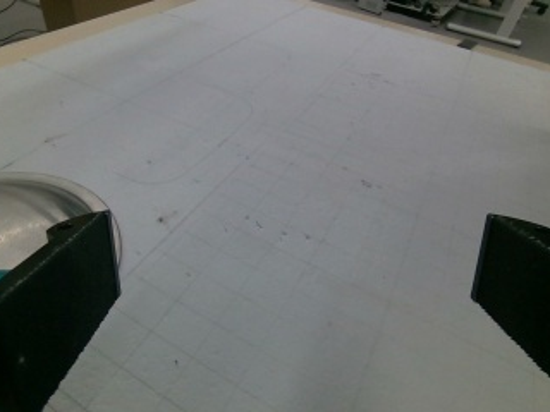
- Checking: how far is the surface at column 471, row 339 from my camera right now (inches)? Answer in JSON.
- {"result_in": 7.7}
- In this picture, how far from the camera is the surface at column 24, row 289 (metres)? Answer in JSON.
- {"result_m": 0.059}
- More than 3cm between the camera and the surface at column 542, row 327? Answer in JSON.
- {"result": true}
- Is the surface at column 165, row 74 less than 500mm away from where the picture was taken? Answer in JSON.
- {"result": true}
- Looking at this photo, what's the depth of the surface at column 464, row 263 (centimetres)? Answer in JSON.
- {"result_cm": 23.4}
